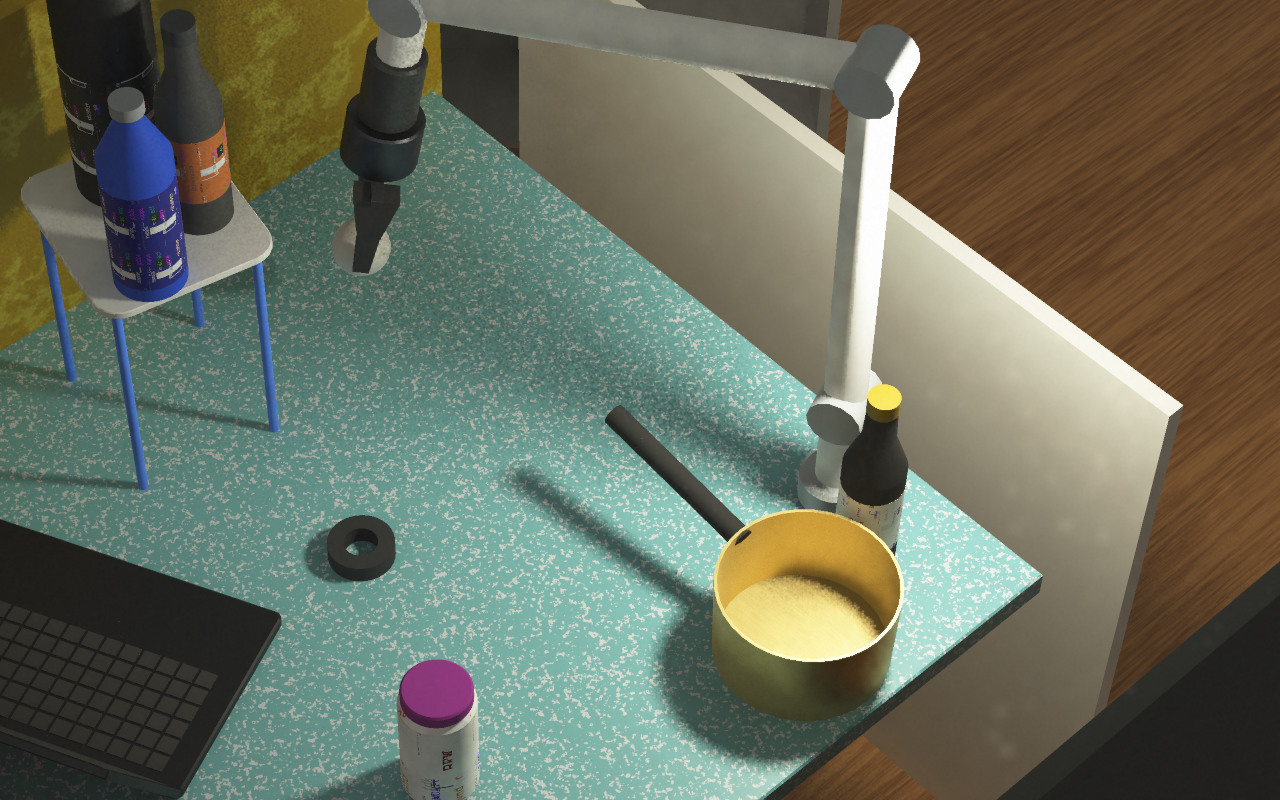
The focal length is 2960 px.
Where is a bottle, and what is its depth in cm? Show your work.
Pixel: (193, 128)
Endpoints: (156, 126), (223, 117)
Size in the image = sqrt((223 - 156)**2 + (126 - 117)**2) = 68 px
Actual size ~ 5.8 cm
Depth = focal length * actual size / size in the image = 2960 * 5.8 / 68 = 252.5 cm
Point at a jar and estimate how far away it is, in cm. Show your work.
Pixel: (438, 731)
Endpoints: (398, 731), (477, 728)
Size in the image = sqrt((477 - 398)**2 + (731 - 728)**2) = 79 px
Actual size ~ 6.7 cm
Depth = focal length * actual size / size in the image = 2960 * 6.7 / 79 = 251.0 cm
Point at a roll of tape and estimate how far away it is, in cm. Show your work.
Pixel: (361, 563)
Endpoints: (327, 548), (395, 548)
Size in the image = 395 - 327 = 68 px
Actual size ~ 6.3 cm
Depth = focal length * actual size / size in the image = 2960 * 6.3 / 68 = 274.2 cm
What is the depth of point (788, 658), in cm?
258.6
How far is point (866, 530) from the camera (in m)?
2.680
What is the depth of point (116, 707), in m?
2.632
